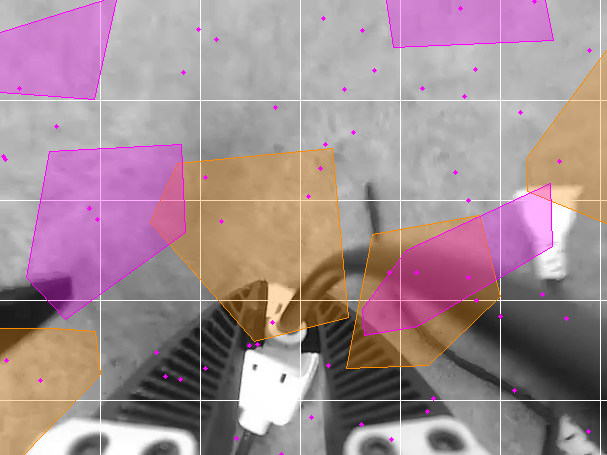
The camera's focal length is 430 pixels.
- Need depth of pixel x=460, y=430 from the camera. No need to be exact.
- approximately 8 cm
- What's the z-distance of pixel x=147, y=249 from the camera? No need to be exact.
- approximately 21 cm
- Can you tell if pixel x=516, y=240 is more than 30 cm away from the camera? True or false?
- false
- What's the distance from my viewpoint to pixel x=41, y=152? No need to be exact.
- approximately 23 cm
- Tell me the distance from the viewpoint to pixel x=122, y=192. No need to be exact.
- approximately 22 cm
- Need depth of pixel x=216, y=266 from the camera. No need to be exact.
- approximately 20 cm
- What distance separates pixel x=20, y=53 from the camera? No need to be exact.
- approximately 26 cm
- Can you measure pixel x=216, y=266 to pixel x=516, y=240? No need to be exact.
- approximately 14 cm
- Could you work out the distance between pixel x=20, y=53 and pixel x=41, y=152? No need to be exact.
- approximately 7 cm
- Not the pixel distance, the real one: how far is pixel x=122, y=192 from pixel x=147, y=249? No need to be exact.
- approximately 3 cm
